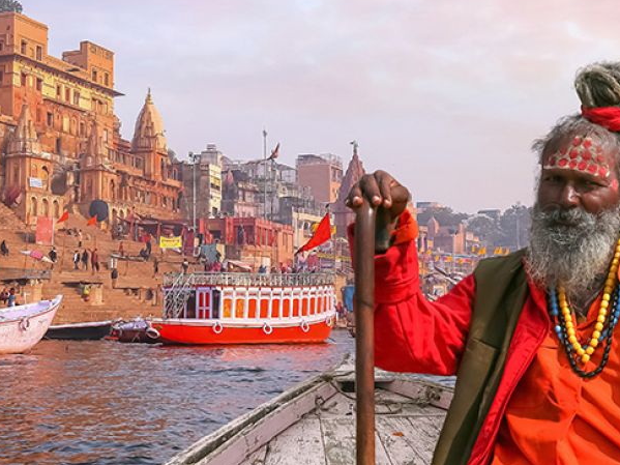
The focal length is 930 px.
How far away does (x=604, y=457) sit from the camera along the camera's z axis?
2.77 m

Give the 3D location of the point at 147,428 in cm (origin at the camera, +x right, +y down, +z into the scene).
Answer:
(-256, 308, 1435)

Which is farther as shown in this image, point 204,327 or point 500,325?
point 204,327

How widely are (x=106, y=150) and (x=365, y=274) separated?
65969 mm

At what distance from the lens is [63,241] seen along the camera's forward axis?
49451 millimetres

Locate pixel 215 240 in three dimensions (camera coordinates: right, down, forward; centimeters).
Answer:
(-696, 61, 6770)

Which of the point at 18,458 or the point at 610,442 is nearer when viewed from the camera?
the point at 610,442

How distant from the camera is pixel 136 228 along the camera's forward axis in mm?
65633

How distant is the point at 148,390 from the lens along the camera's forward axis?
1959 cm

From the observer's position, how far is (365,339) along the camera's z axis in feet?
9.46

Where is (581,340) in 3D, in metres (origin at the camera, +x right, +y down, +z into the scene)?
(0.82, 0.33, 2.93)

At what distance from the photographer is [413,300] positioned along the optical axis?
2.93 meters

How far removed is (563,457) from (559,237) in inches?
26.6

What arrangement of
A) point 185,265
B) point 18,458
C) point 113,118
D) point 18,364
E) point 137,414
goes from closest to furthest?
point 18,458 → point 137,414 → point 18,364 → point 185,265 → point 113,118

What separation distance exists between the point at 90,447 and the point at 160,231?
56.0m

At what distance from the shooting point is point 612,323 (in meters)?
2.89

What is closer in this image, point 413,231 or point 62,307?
point 413,231

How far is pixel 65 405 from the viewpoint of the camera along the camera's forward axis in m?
16.7

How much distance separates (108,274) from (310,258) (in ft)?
111

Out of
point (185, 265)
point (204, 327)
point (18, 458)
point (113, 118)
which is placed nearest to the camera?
point (18, 458)

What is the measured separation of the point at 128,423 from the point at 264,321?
2152 cm

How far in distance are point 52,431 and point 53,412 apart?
7.03 ft

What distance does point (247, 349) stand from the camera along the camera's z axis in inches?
1362
